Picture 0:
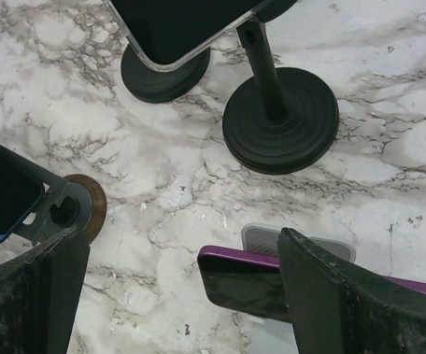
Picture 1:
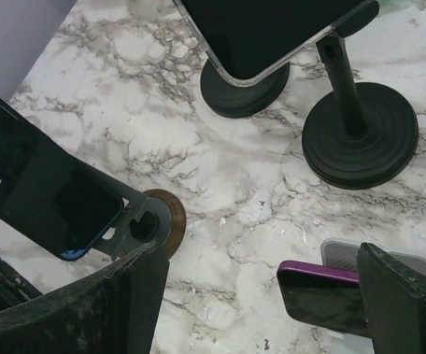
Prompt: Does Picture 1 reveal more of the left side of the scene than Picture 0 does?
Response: yes

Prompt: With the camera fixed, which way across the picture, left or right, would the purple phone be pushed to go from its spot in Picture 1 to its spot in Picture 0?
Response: left

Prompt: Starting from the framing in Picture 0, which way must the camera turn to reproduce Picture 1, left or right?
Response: left

